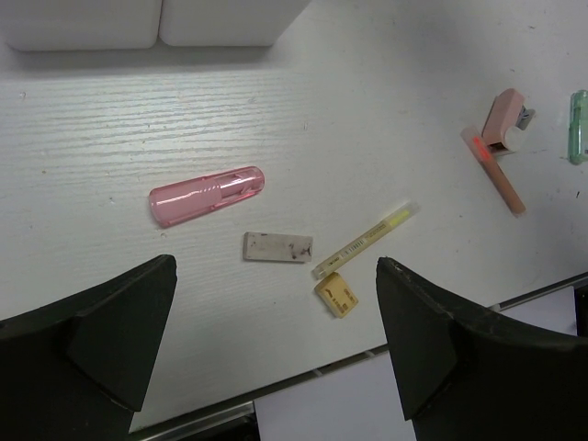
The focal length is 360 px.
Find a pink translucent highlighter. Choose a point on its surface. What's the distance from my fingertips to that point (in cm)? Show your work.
Where the fingertips would meet: pixel (274, 264), depth: about 14.9 cm
Pink translucent highlighter: pixel (208, 195), depth: about 25.8 cm
Ahead = object depth - fingertip depth = 25.8 - 14.9 = 10.9 cm
Right of the fingertips: about -5.1 cm
Down from the fingertips: about -3.7 cm
Total distance = sqrt(ahead^2 + right^2 + down^2) = sqrt(10.9^2 + (-5.1)^2 + (-3.7)^2) = 12.6 cm
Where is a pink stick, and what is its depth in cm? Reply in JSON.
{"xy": [496, 175], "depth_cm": 37.2}
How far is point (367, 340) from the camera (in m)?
0.325
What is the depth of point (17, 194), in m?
0.226
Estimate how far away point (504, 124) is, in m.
0.354
